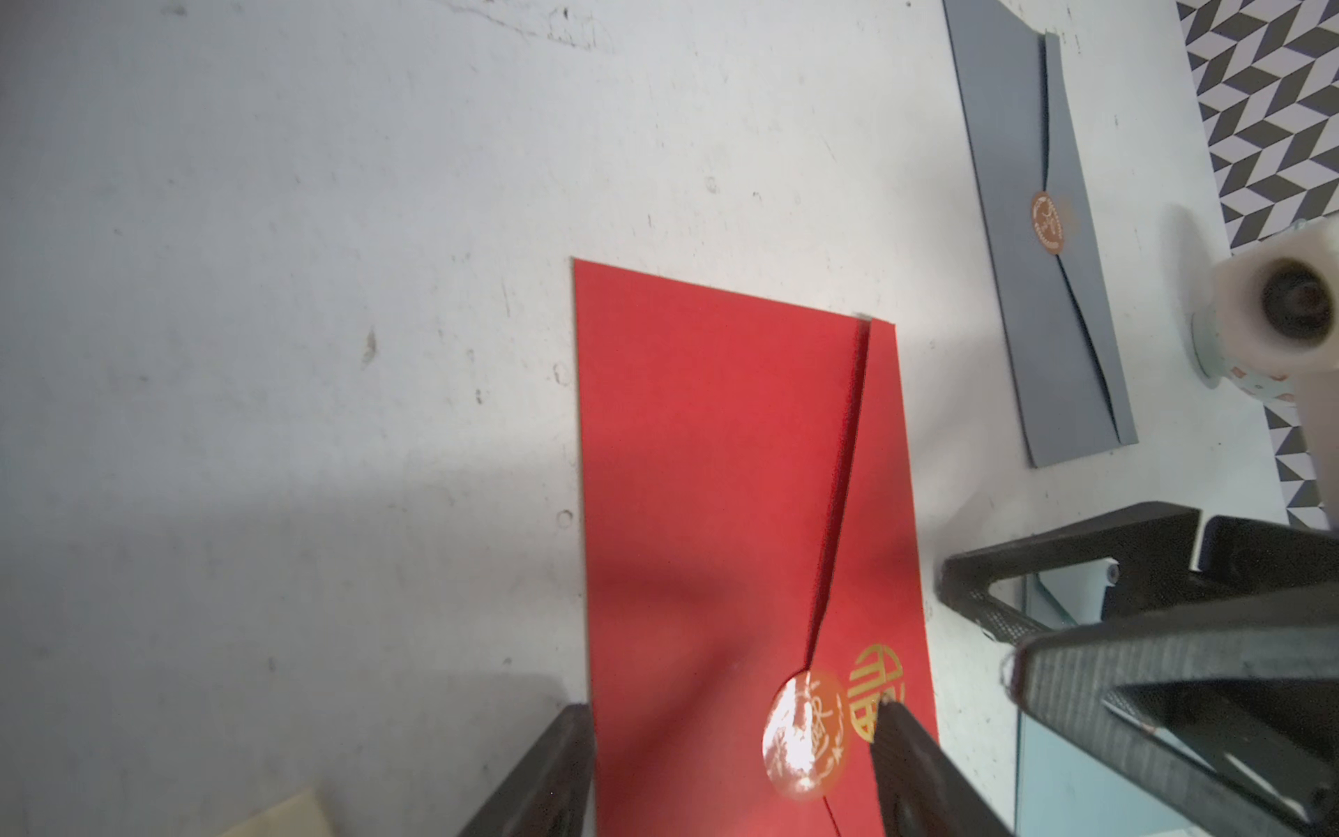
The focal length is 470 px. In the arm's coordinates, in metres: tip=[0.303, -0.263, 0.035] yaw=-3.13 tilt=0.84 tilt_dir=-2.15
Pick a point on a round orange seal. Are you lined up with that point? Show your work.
Round orange seal: at (806, 719)
Spot straight below the gripper: (667, 689)
Offset right in the picture ≈ 0.043 m
Offset up in the picture ≈ -0.012 m
Picture right, in the arm's axes = (cos(yaw), sin(yaw)) = (cos(-3.13), sin(-3.13)) = (-1.000, -0.012)
Picture up, in the arm's axes = (-sin(yaw), cos(yaw)) = (0.012, -1.000)
Move = offset right * picture right + offset up * picture up = 0.043 * (-1.000, -0.012) + (-0.012) * (0.012, -1.000) = (-0.043, 0.011) m
New position = tip + move = (0.303, -0.263) + (-0.043, 0.011) = (0.260, -0.252) m
Length of the move = sqrt((-0.043)^2 + 0.011^2) = 0.044 m
Lined up (within 0.02 m)? 0.044 >= 0.02, so no
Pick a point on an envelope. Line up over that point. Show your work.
Envelope: at (1011, 79)
Spot straight below the gripper: (667, 689)
Offset right in the picture ≈ 0.187 m
Offset up in the picture ≈ 0.255 m
Picture right, in the arm's axes = (cos(yaw), sin(yaw)) = (cos(-3.13), sin(-3.13)) = (-1.000, -0.012)
Picture up, in the arm's axes = (-sin(yaw), cos(yaw)) = (0.012, -1.000)
Move = offset right * picture right + offset up * picture up = 0.187 * (-1.000, -0.012) + 0.255 * (0.012, -1.000) = (-0.184, -0.257) m
New position = tip + move = (0.303, -0.263) + (-0.184, -0.257) = (0.119, -0.520) m
Length of the move = sqrt((-0.184)^2 + (-0.257)^2) = 0.316 m
Lined up before moving (within 0.02 m)? 0.316 >= 0.02, so no
